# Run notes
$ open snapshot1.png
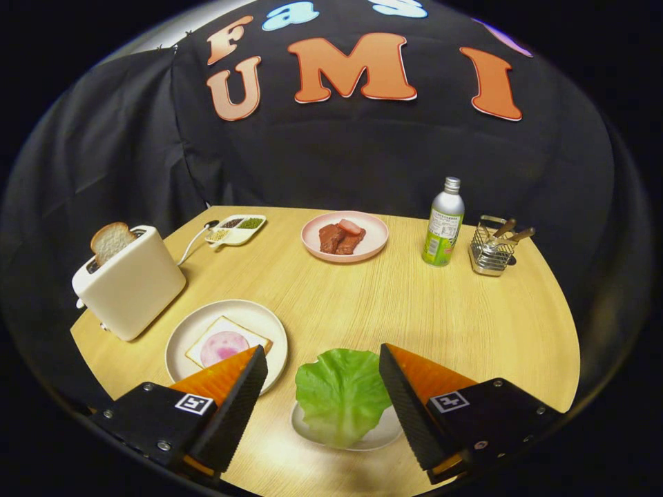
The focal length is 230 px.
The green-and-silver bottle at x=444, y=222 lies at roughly 345 millimetres from the camera.
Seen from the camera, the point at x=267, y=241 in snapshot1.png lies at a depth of 548 millimetres.
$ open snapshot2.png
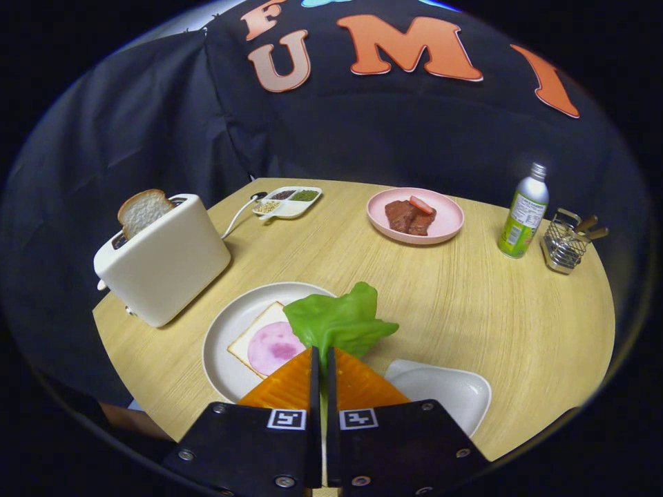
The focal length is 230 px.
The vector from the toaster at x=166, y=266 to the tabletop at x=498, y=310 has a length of 486 millimetres.
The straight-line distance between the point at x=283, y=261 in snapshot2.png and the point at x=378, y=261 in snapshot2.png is 166 millimetres.
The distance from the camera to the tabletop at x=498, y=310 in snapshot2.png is 245 millimetres.
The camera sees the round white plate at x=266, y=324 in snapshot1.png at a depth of 315 millimetres.
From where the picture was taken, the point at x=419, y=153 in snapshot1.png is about 536 millimetres away.
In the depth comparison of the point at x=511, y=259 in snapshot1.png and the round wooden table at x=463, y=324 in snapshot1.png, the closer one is the round wooden table at x=463, y=324 in snapshot1.png.
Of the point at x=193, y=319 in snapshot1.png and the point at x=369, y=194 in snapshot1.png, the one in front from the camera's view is the point at x=193, y=319 in snapshot1.png.
